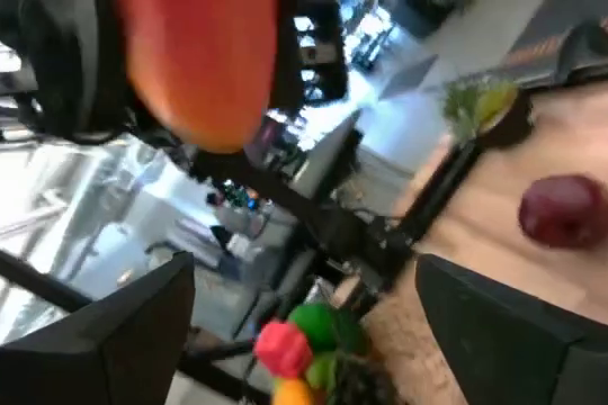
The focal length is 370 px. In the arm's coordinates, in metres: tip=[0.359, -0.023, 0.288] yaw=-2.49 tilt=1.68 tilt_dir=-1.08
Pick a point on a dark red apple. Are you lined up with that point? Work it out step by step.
Dark red apple: pixel (568, 207)
Spot straight below the gripper: below the image
Error right in the image ≈ 0.128 m
Error up in the image ≈ 0.222 m
Image right, in the arm's axes = (cos(yaw), sin(yaw)) = (cos(-2.49), sin(-2.49)) = (-0.795, -0.606)
Image up, in the arm's axes = (-sin(yaw), cos(yaw)) = (0.606, -0.795)
Move = error right · image right + error up · image up = 0.128 · (-0.795, -0.606) + 0.222 · (0.606, -0.795) = (0.033, -0.254) m
Goal = tip + move = (0.359, -0.023) + (0.033, -0.254) = (0.392, -0.277) m
Distance to move = √(0.033² + (-0.254)²) = 0.256 m
Lined up (within 0.02 m)? 0.256 ≥ 0.02, so no
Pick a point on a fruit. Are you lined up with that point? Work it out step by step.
Fruit: pixel (300, 389)
Spot straight below the gripper: below the image
Error right in the image ≈ -0.201 m
Error up in the image ≈ 0.290 m
Image right, in the arm's axes = (cos(yaw), sin(yaw)) = (cos(-2.49), sin(-2.49)) = (-0.795, -0.606)
Image up, in the arm's axes = (-sin(yaw), cos(yaw)) = (0.606, -0.795)
Move = error right · image right + error up · image up = -0.201 · (-0.795, -0.606) + 0.290 · (0.606, -0.795) = (0.336, -0.109) m
Goal = tip + move = (0.359, -0.023) + (0.336, -0.109) = (0.695, -0.132) m
Distance to move = √(0.336² + (-0.109)²) = 0.353 m
Lined up (within 0.02 m)? 0.353 ≥ 0.02, so no
